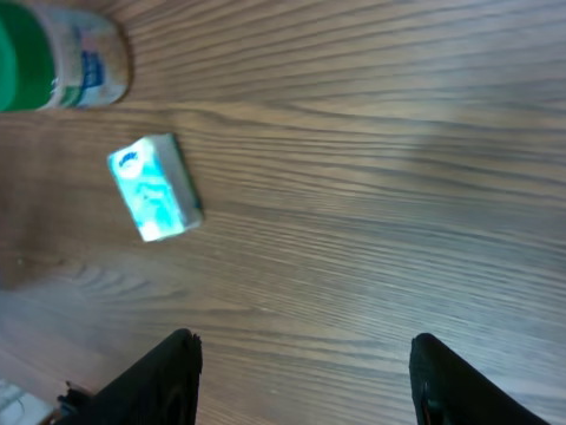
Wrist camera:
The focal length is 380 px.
[request] How far into the scene is the jar, counting from the camera?
[reply] Roughly 228 mm.
[request] The teal tissue pack: how far in front of the fingers, along the direction the hand points?
[reply] Roughly 191 mm.
[request] How far left or right should I steer the arm to line up with the teal tissue pack?
[reply] Left 121 mm.
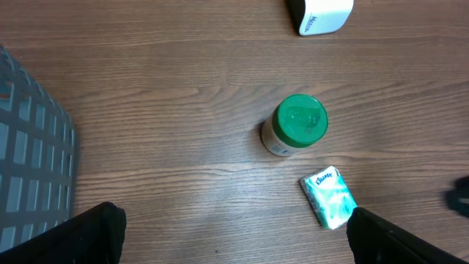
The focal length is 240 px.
[request] How far into the scene is the jar, counting from the camera?
[reply] Roughly 286 mm.
[request] The teal tissue pack: how far in front of the fingers, along the direction the hand points?
[reply] Roughly 191 mm.
[request] How far left or right should I steer the arm to line up with the teal tissue pack?
[reply] Right 124 mm.
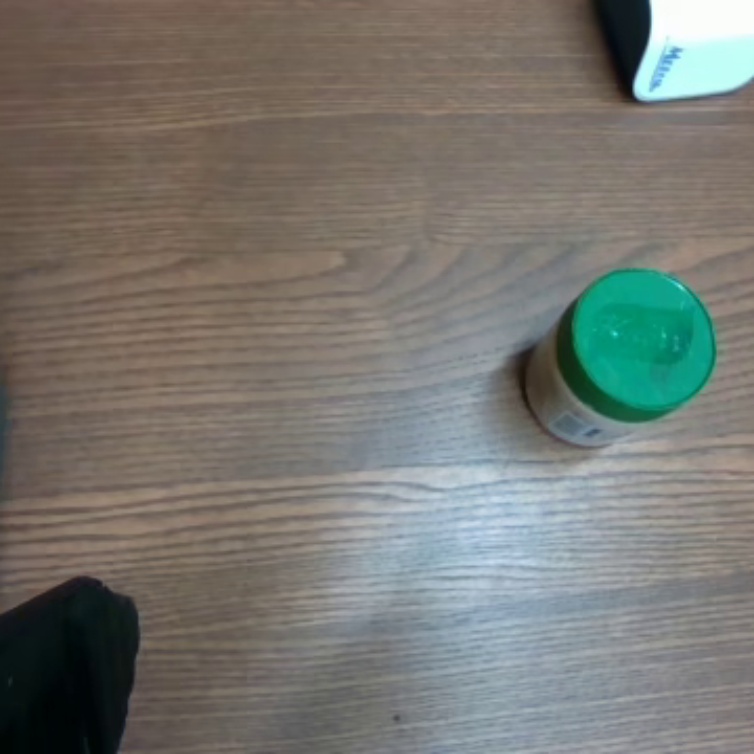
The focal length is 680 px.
[request] How far into the scene is the jar, counting from the camera?
[reply] Roughly 287 mm.
[request] How far left or right should I steer the arm to line up with the jar?
[reply] Right 75 mm.
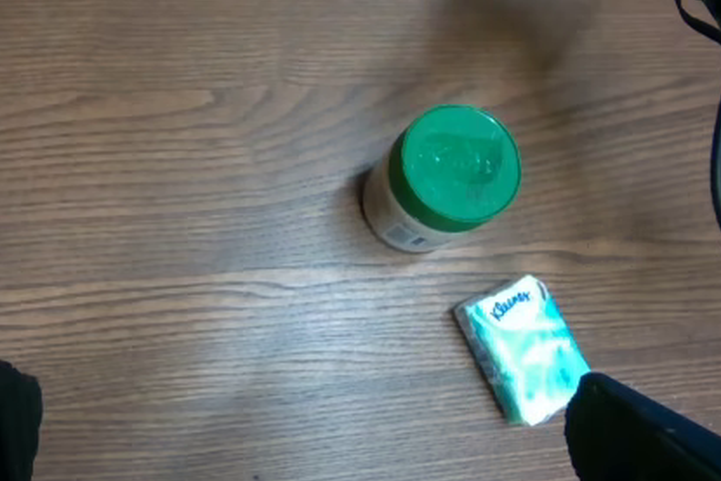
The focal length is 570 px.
[request] How far into the scene is the teal packet, counting from the camera?
[reply] Roughly 324 mm.
[request] How far left or right should I steer the arm to line up with the teal packet?
[reply] Right 132 mm.
